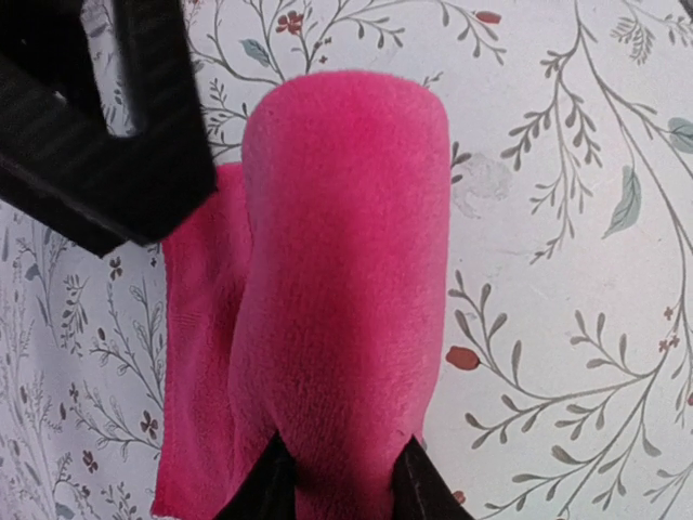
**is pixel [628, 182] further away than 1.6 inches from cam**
Yes

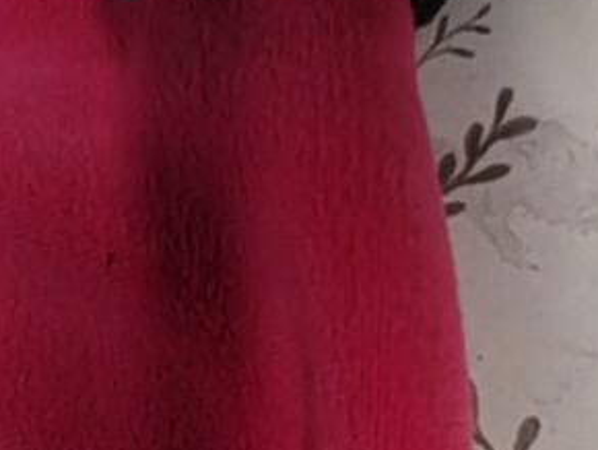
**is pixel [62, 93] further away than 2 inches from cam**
Yes

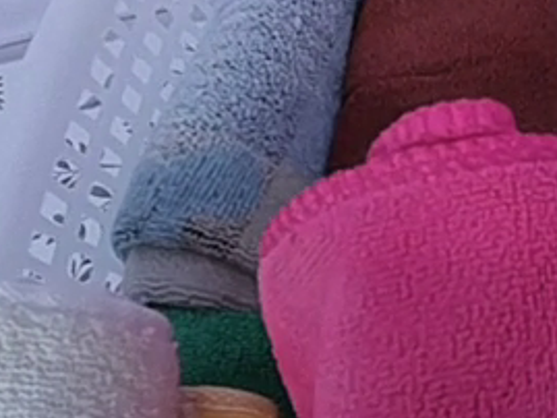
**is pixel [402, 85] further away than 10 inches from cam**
No

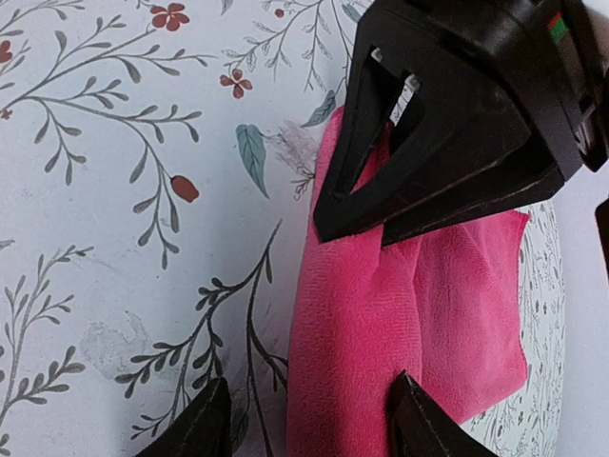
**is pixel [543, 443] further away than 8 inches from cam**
Yes

